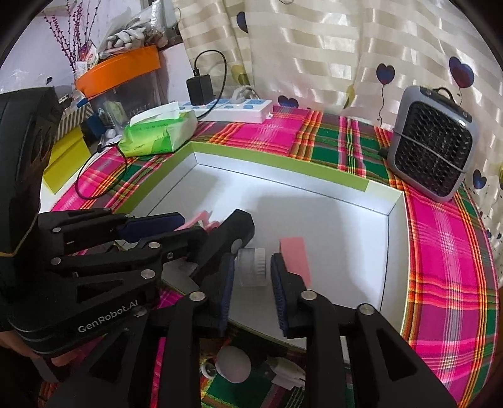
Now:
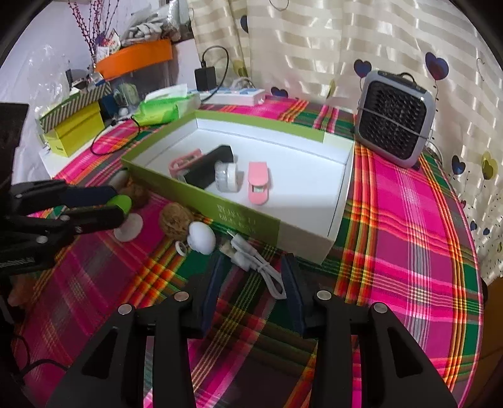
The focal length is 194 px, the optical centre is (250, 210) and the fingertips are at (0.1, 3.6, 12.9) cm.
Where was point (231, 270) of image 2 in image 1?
[272, 388]
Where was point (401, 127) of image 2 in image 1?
[444, 161]
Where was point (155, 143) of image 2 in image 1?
[149, 193]
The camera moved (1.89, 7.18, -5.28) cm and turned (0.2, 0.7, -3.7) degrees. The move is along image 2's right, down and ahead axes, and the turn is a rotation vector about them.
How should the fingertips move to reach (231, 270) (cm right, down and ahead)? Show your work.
Match in image 1: (272, 388)
Lens distortion: too large to triangulate
Estimated depth ≈ 13.7 cm
Right of the camera ≈ -1.4 cm
Down from the camera ≈ 4.4 cm
Offset = (right, down, depth) − fingertips = (-1.4, 4.4, 13.7) − (0.1, 3.6, 12.9) = (-1.5, 0.8, 0.8) cm
Would the fingertips close on that exact spot? maybe
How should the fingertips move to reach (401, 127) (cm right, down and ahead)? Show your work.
Match in image 1: (444, 161)
Lens distortion: too large to triangulate
Estimated depth ≈ 18.9 cm
Right of the camera ≈ 21.1 cm
Down from the camera ≈ -11.5 cm
Offset = (right, down, depth) − fingertips = (21.1, -11.5, 18.9) − (0.1, 3.6, 12.9) = (21.0, -15.1, 6.0) cm
Would the fingertips close on that exact spot? no
